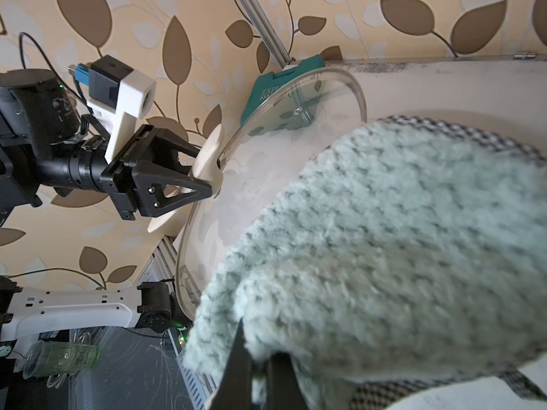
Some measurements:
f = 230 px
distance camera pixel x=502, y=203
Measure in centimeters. 7.5 cm or so.
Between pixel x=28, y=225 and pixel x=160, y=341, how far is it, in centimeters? Estimated: 44.5 cm.
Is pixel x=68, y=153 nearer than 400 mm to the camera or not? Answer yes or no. yes
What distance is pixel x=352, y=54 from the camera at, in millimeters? Approximately 636 mm.
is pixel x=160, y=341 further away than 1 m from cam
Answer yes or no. no
